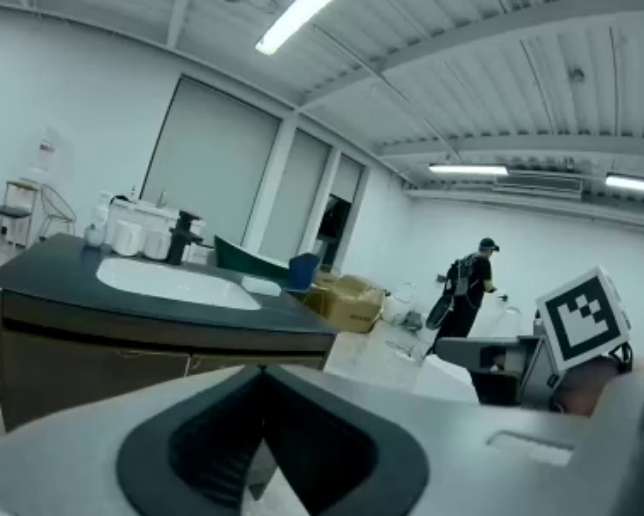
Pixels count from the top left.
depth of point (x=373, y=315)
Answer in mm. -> 3533 millimetres
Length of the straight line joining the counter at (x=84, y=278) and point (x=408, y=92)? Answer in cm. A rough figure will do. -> 345 centimetres
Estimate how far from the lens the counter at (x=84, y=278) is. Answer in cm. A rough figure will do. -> 39 centimetres
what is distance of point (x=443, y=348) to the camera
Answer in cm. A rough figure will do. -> 27 centimetres
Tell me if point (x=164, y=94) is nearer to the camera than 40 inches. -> no
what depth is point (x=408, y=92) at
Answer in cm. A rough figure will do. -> 274 centimetres
